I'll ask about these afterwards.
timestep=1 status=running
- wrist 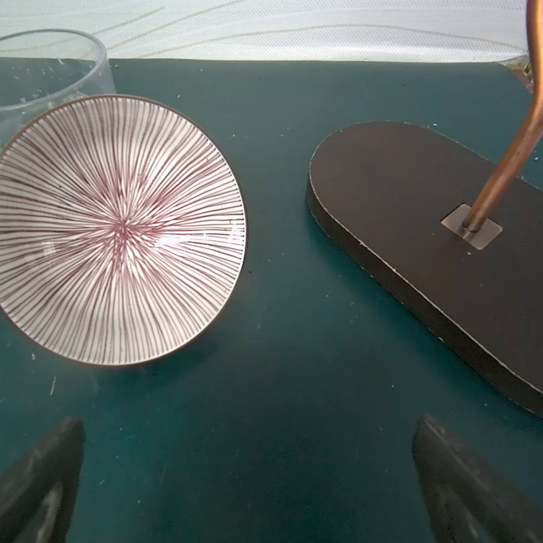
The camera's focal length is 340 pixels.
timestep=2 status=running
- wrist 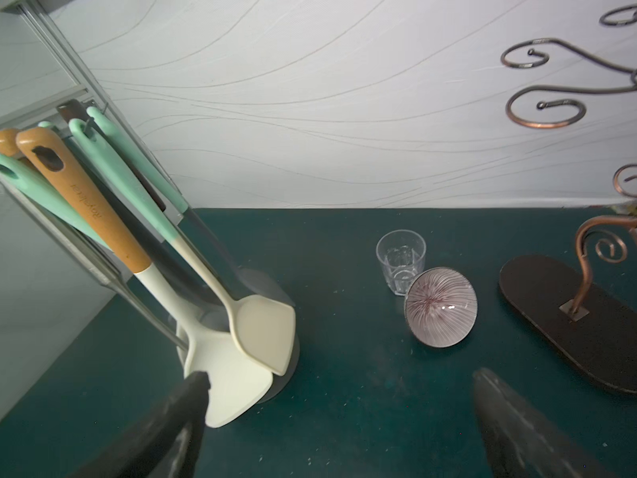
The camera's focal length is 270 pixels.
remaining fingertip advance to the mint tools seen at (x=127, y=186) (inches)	6.1
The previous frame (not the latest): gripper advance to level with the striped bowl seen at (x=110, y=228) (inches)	3.5
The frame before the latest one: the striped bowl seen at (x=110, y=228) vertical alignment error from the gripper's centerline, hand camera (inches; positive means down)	-0.8
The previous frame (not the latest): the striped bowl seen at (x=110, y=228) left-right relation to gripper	left
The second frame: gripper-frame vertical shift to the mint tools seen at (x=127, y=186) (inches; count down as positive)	-0.8
